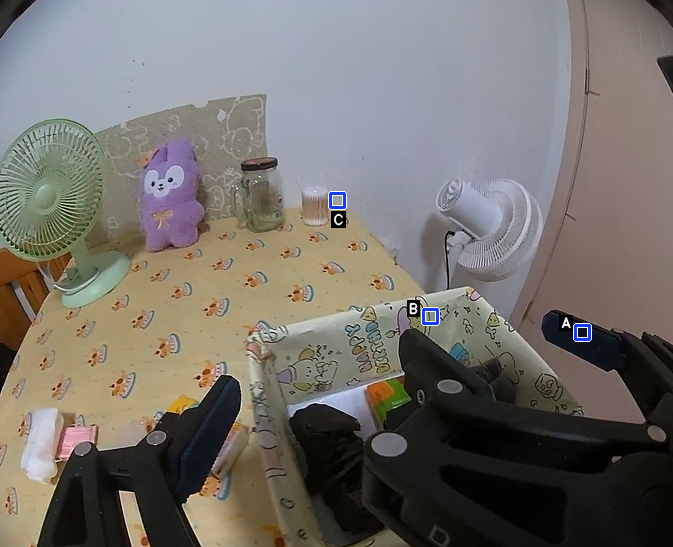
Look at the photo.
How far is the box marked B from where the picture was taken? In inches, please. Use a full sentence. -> The z-distance from the camera to the box marked B is 9.0 inches.
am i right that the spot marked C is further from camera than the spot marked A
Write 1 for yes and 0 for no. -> 1
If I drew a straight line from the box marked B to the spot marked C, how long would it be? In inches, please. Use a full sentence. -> distance from the box marked B to the spot marked C is roughly 20.5 inches
